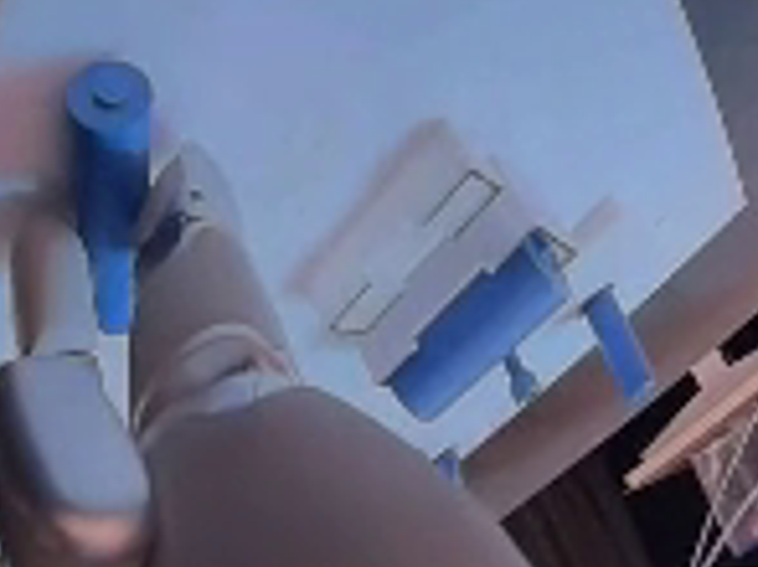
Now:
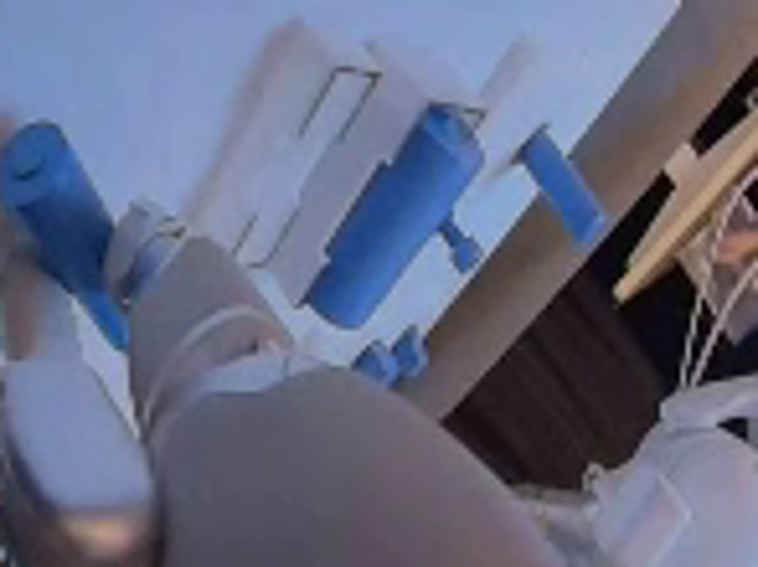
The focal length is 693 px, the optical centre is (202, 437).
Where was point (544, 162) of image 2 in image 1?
[605, 319]
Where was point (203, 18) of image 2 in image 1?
[372, 93]
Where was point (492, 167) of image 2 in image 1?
[568, 307]
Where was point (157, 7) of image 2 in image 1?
[341, 70]
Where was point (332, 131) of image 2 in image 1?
[450, 228]
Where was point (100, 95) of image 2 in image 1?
[275, 131]
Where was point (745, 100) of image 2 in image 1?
out of view
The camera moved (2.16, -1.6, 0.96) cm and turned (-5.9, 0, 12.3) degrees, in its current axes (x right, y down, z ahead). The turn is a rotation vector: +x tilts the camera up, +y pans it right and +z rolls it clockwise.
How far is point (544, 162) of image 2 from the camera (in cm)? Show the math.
Same point in image 1: (605, 319)
Lens distortion: too large to triangulate
Estimated depth: about 26.1 cm
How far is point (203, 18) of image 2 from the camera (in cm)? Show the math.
Same point in image 1: (372, 93)
Lens distortion: too large to triangulate
Estimated depth: about 12.5 cm
